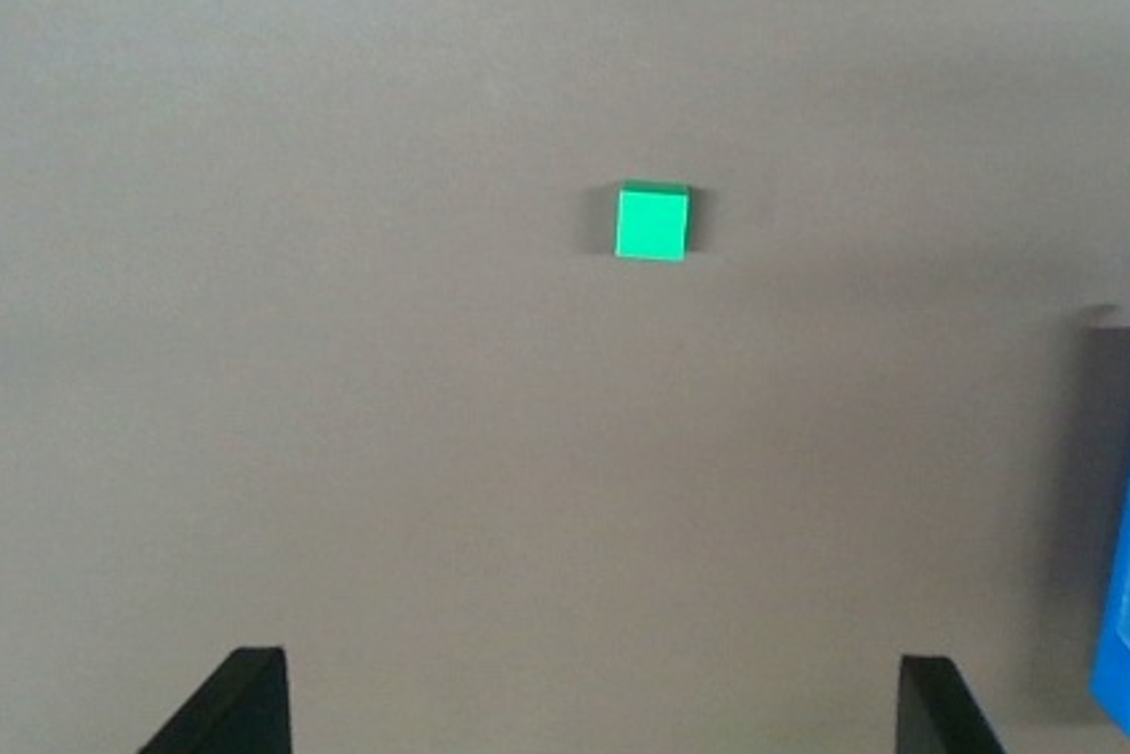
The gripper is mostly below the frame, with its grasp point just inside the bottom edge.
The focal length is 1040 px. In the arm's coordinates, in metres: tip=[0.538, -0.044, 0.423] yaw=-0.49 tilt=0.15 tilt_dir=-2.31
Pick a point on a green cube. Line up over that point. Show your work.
Green cube: pixel (647, 209)
Going straight down, the gripper lands at: (669, 263)
Offset right in the picture ≈ -0.011 m
Offset up in the picture ≈ 0.033 m
Picture right, in the arm's axes = (cos(yaw), sin(yaw)) = (cos(-0.49), sin(-0.49)) = (0.882, -0.471)
Picture up, in the arm's axes = (-sin(yaw), cos(yaw)) = (0.471, 0.882)
Move = offset right × picture right + offset up × picture up = -0.011 × (0.882, -0.471) + 0.033 × (0.471, 0.882) = (0.006, 0.034) m
Target = tip + move = (0.538, -0.044) + (0.006, 0.034) = (0.544, -0.010) m
Length of the move = √(0.006² + 0.034²) = 0.035 m
Lined up to begin with (within 0.02 m)? 0.035 ≥ 0.02, so no
